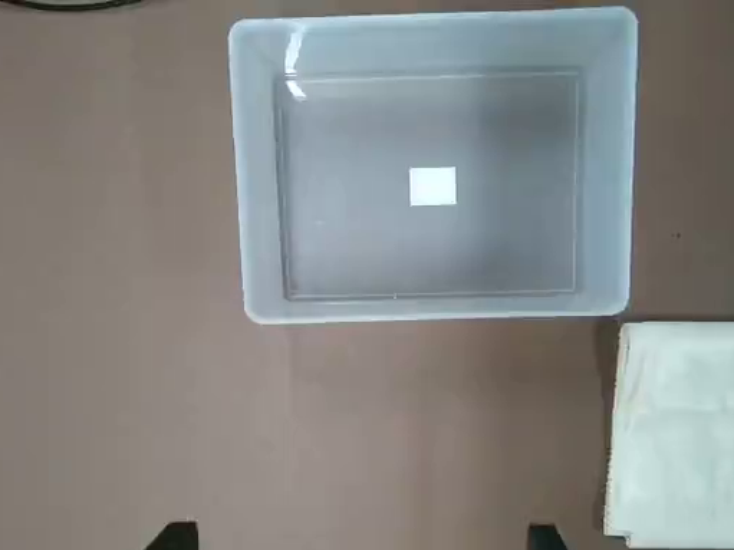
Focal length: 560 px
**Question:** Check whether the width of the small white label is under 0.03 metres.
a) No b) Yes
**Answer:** a

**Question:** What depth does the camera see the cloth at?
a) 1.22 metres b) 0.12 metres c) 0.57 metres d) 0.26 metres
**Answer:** c

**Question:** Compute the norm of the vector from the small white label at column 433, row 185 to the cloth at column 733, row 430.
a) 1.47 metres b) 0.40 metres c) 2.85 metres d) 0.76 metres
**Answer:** b

